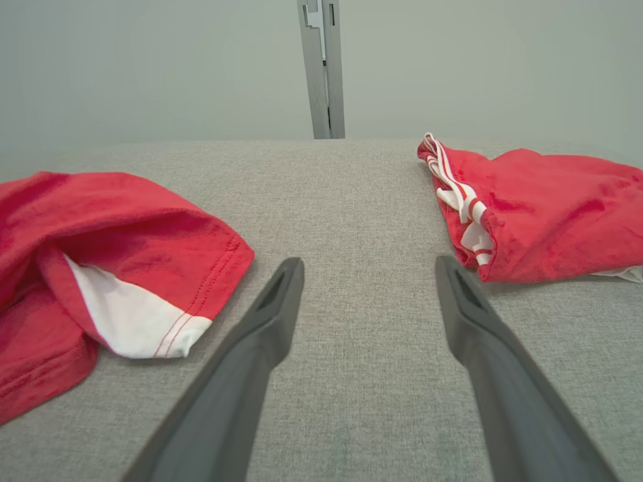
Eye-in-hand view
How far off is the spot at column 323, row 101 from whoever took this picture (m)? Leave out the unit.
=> 0.717
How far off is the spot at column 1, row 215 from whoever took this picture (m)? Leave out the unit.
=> 0.200
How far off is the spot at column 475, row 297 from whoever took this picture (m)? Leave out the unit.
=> 0.083
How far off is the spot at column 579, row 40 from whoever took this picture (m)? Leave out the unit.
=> 0.573
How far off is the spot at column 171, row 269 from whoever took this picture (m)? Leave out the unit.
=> 0.211
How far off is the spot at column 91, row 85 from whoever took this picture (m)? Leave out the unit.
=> 0.758
